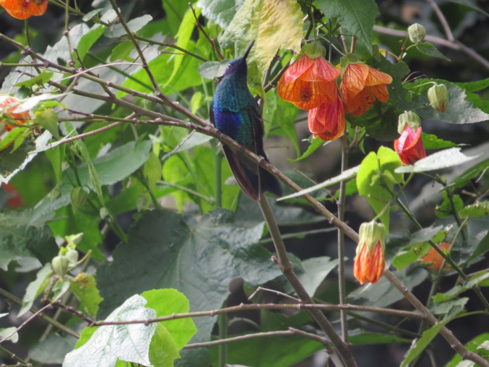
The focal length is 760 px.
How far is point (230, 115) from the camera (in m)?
0.73
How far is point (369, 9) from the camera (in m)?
0.50
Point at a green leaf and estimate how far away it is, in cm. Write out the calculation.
Position in the image: (186, 261)
Edge pixels: (98, 268), (269, 254)
Size in pixels = sqrt((269 - 98)**2 + (268 - 254)**2) = 172 px
True size ~ 14.8 cm
Distance from the camera = focal length * true size / size in pixels = 760 * 14.8 / 172 = 65.4 cm
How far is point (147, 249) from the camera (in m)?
0.67
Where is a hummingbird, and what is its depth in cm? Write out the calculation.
Position in the image: (241, 129)
Edge pixels: (228, 64), (257, 200)
Size in pixels = sqrt((257 - 228)**2 + (200 - 64)**2) = 139 px
True size ~ 12.5 cm
Distance from the camera = focal length * true size / size in pixels = 760 * 12.5 / 139 = 68.3 cm
